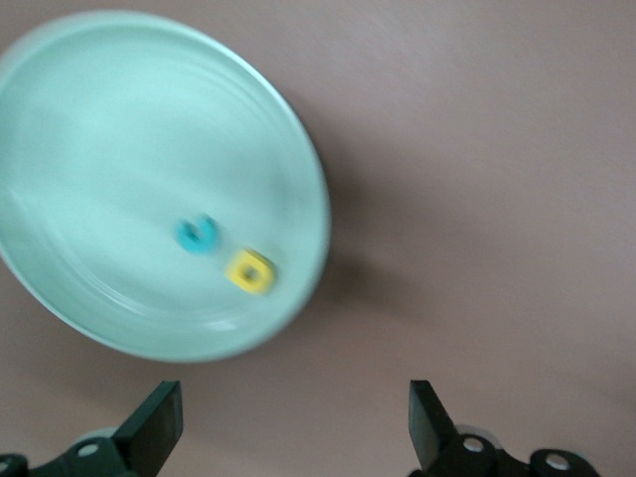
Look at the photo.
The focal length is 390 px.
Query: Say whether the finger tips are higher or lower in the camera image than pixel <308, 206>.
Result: In the camera image, the finger tips appear lower than pixel <308, 206>.
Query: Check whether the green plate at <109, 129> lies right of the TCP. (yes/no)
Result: no
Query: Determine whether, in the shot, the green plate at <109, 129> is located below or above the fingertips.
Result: In the shot, the green plate at <109, 129> is above the fingertips.
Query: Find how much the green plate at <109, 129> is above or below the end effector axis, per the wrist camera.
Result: I'd say 12.2 cm up.
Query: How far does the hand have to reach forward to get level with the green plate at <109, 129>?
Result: 6.8 cm from the fingertips.
